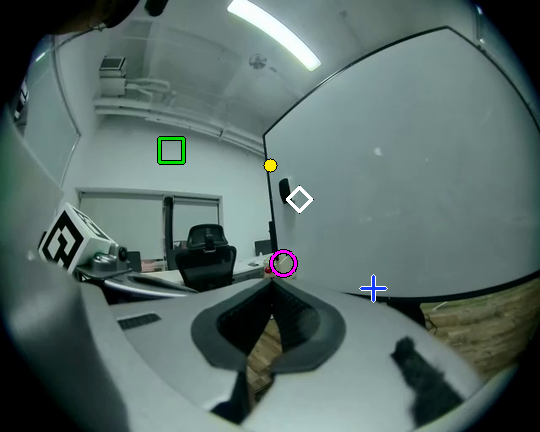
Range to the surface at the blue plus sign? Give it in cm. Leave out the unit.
29.8

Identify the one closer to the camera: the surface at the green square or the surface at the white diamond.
surface at the white diamond

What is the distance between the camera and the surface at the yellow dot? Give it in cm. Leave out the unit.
69.6

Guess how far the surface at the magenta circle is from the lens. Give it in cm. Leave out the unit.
50.5

